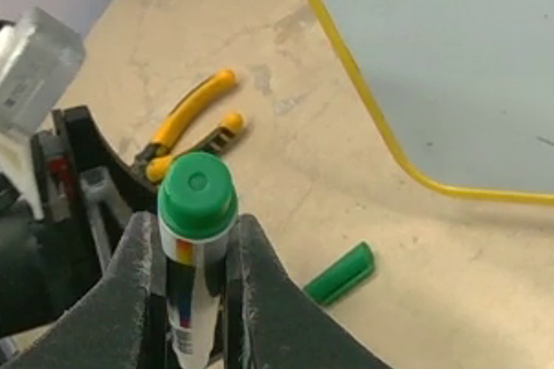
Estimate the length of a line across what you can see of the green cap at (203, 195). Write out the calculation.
Real size ~ 1.1 cm
Edges: (158, 195), (235, 195)
Apparent size = 235 - 158 = 77 px
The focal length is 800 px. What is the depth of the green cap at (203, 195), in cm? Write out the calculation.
Depth = focal length * real size / apparent size = 800 * 1.1 / 77 = 11.4 cm
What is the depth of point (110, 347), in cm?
8.9
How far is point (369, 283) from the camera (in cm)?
39.4
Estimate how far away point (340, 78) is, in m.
0.485
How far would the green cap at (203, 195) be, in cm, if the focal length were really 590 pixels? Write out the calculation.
Depth = focal length * real size / apparent size = 590 * 1.1 / 77 = 8.4 cm
